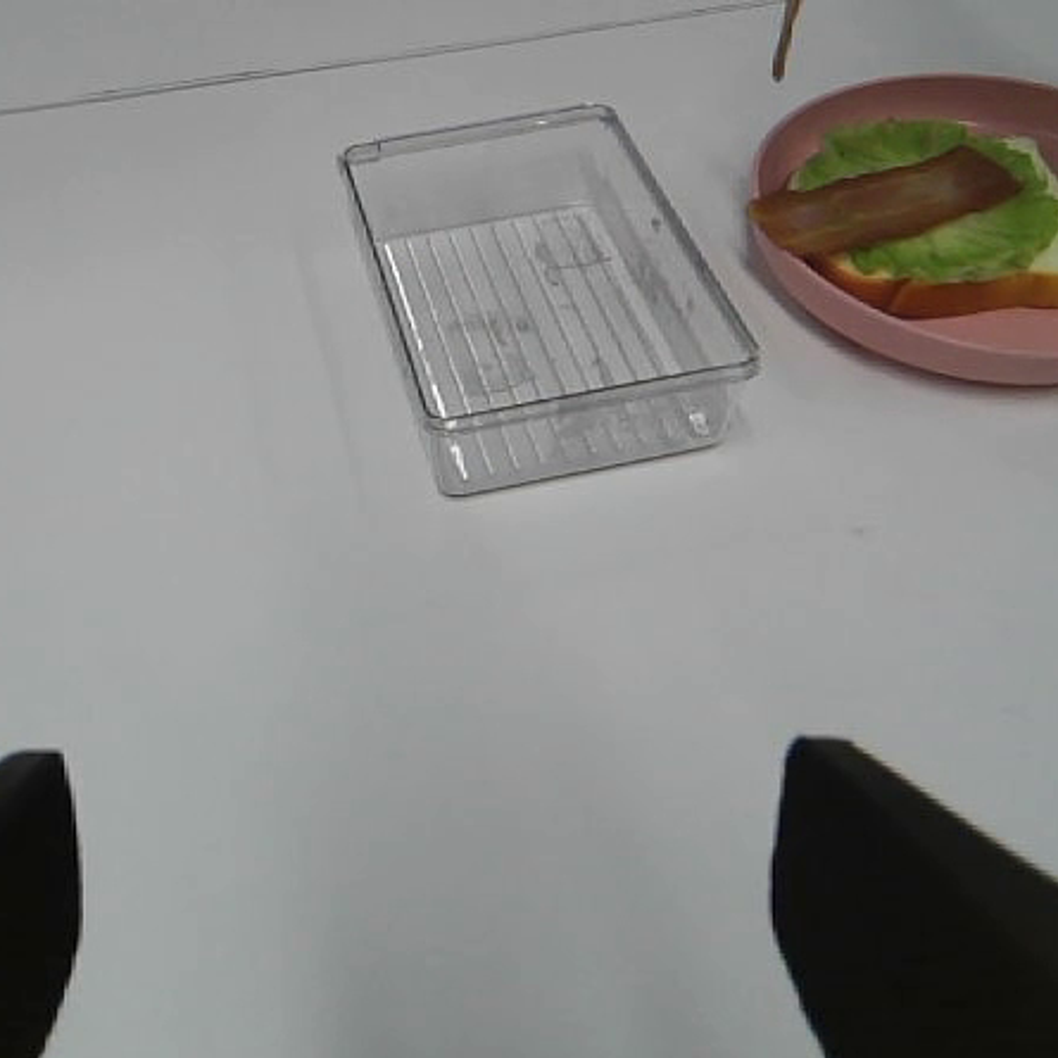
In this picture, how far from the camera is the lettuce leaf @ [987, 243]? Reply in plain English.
The depth of the lettuce leaf @ [987, 243] is 519 millimeters.

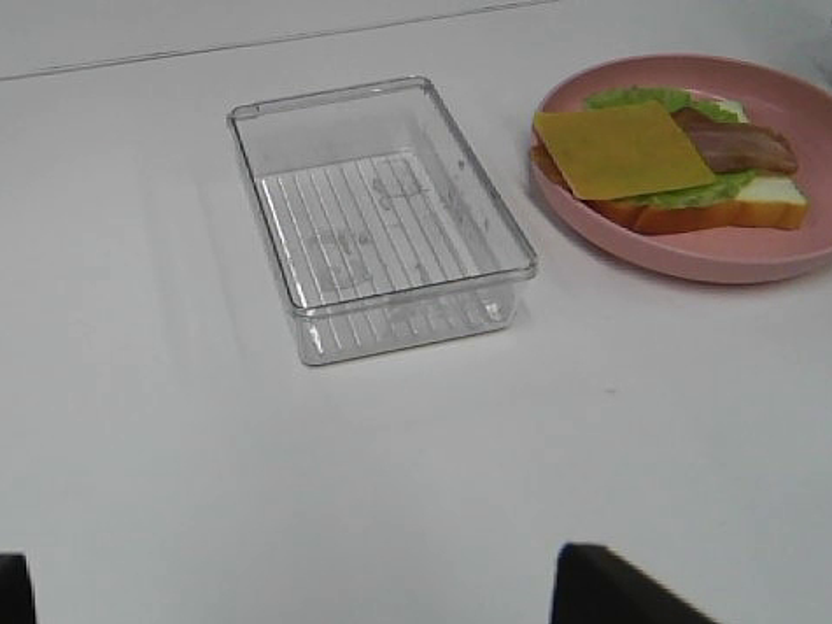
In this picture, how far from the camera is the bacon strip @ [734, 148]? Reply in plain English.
The depth of the bacon strip @ [734, 148] is 528 millimeters.

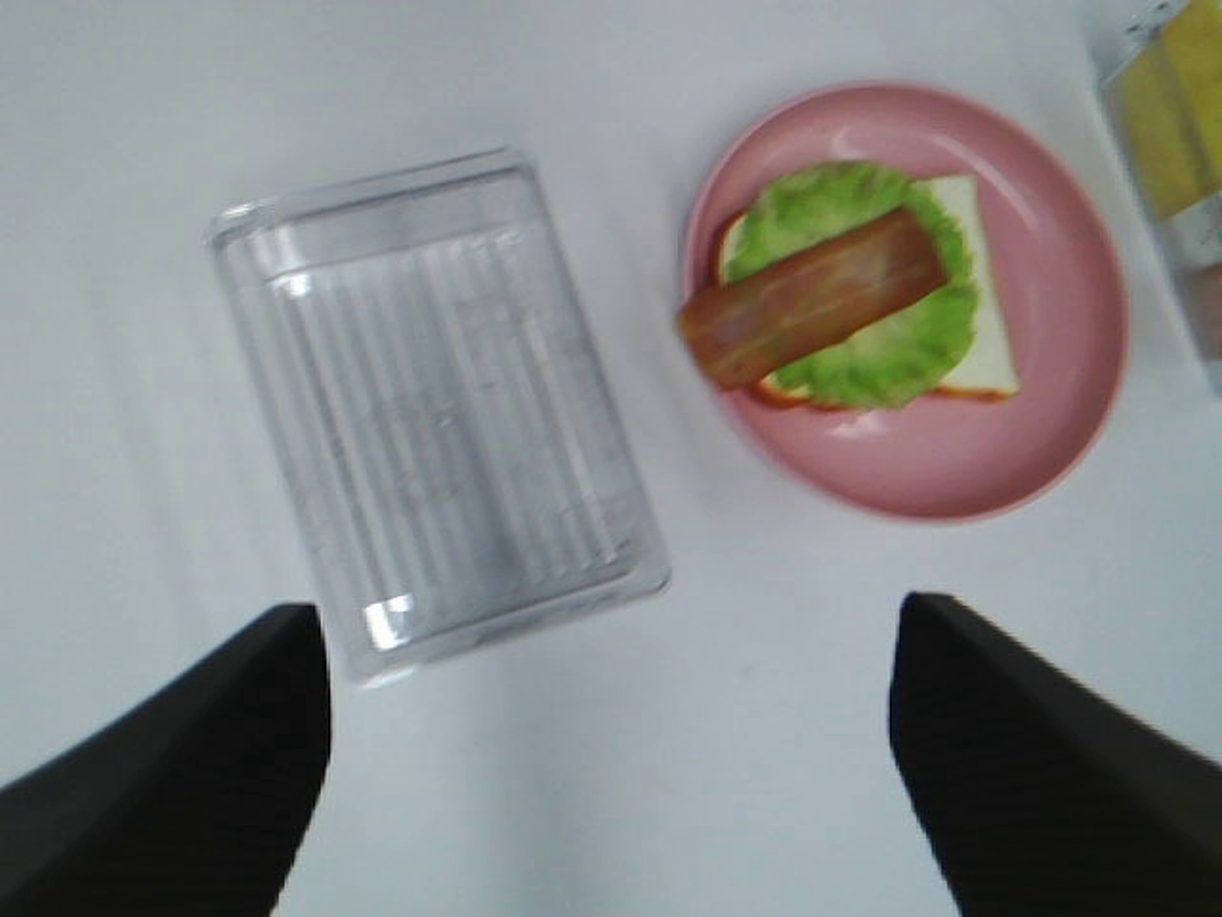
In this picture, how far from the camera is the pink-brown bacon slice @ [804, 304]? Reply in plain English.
The depth of the pink-brown bacon slice @ [804, 304] is 411 millimeters.

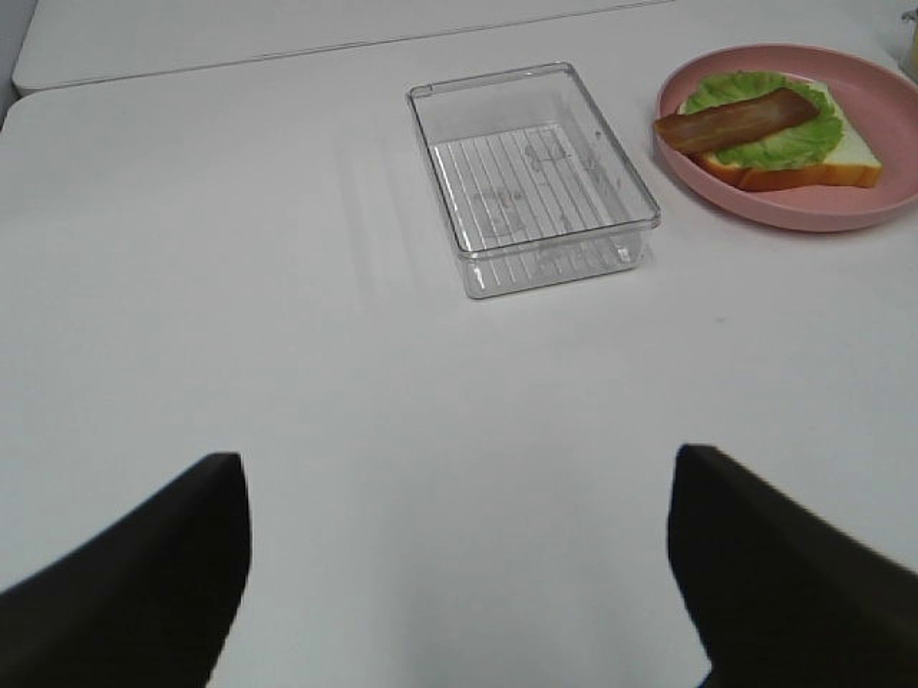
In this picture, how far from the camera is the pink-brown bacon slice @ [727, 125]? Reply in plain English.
The depth of the pink-brown bacon slice @ [727, 125] is 529 millimeters.

